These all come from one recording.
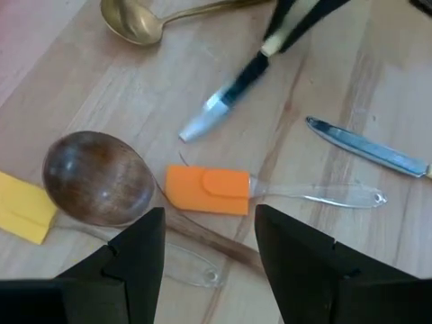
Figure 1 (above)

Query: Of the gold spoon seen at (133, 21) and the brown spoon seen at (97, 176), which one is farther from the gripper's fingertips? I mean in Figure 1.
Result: gold spoon
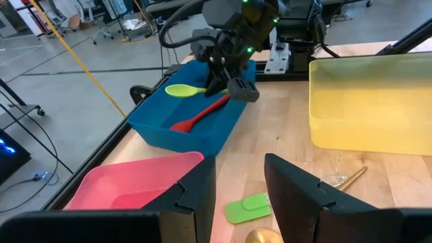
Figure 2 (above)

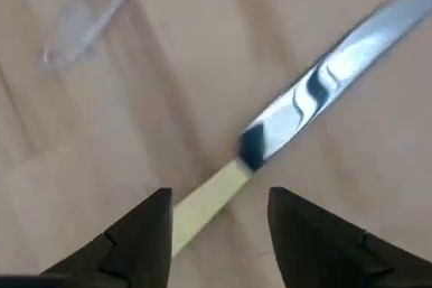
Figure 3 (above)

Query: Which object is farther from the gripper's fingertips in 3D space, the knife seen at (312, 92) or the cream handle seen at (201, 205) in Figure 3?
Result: knife
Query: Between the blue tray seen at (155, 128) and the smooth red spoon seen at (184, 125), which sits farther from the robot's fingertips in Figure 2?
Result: smooth red spoon
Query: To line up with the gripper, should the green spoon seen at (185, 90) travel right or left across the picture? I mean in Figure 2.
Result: right
